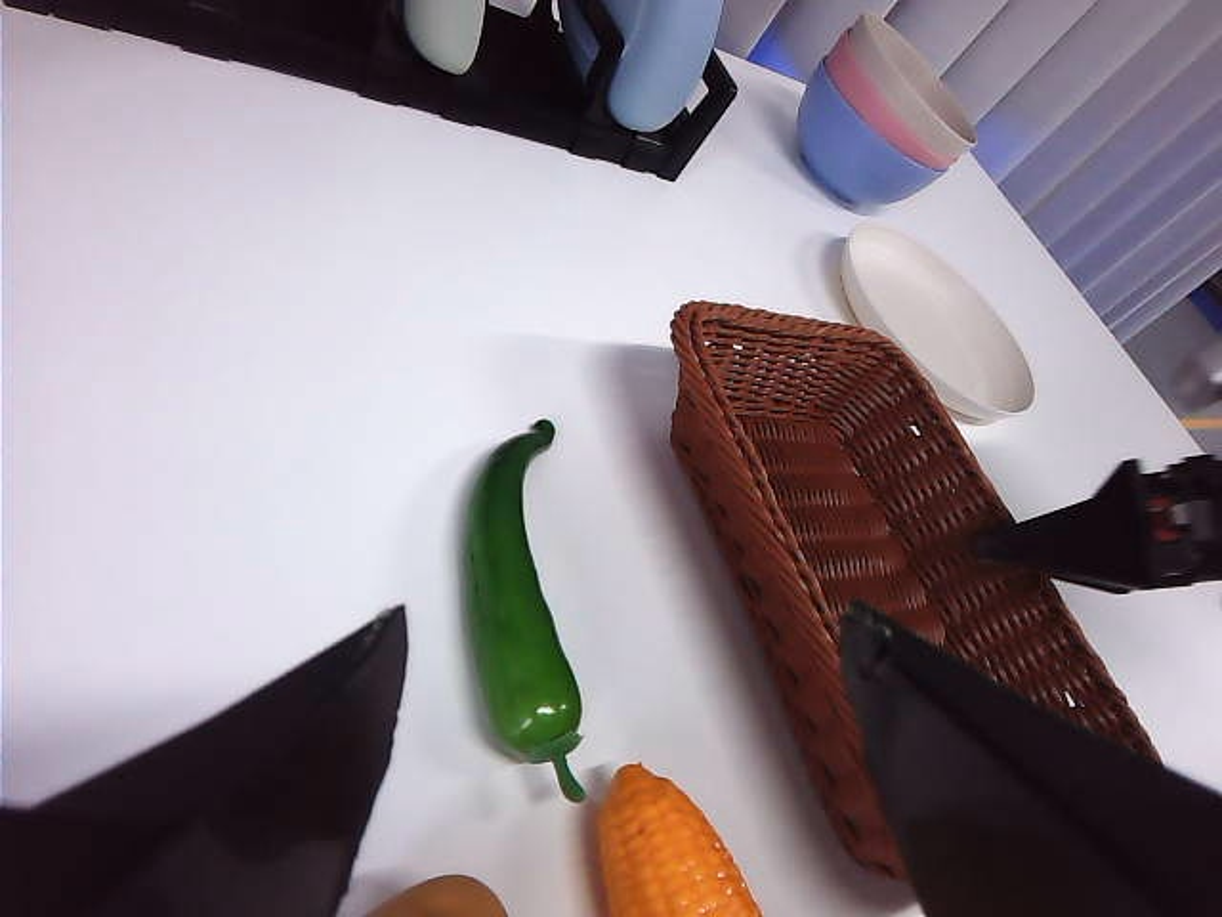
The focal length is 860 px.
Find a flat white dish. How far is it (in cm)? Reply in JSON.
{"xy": [934, 325], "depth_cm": 74.4}
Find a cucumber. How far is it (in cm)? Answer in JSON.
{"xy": [516, 610], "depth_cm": 31.4}
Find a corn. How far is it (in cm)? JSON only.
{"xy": [669, 853], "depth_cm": 27.3}
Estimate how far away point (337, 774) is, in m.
0.104
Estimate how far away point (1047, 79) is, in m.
1.052
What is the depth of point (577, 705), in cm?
30.4
